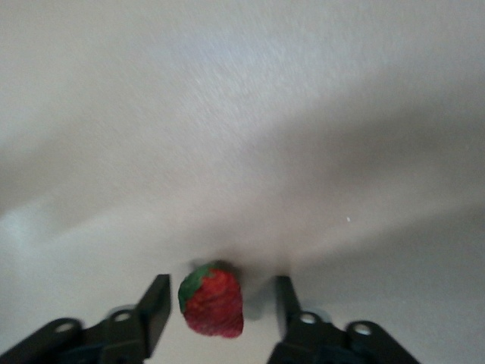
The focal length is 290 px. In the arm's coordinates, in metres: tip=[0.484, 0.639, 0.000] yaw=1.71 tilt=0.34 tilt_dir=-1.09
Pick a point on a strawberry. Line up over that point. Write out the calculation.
Strawberry: at (209, 292)
Going straight down, the gripper lands at: (225, 290)
Offset right in the image ≈ -0.001 m
Offset up in the image ≈ 0.009 m
Image right, in the arm's axes = (cos(yaw), sin(yaw)) = (cos(1.71), sin(1.71)) = (-0.139, 0.990)
Image up, in the arm's axes = (-sin(yaw), cos(yaw)) = (-0.990, -0.139)
Move = offset right × image right + offset up × image up = -0.001 × (-0.139, 0.990) + 0.009 × (-0.990, -0.139) = (-0.009, -0.002) m
Goal = tip + move = (0.484, 0.639) + (-0.009, -0.002) = (0.475, 0.637) m
Distance to move = √((-0.009)² + (-0.002)²) = 0.009 m
Already lined up (within 0.02 m)? 0.009 < 0.02, so yes
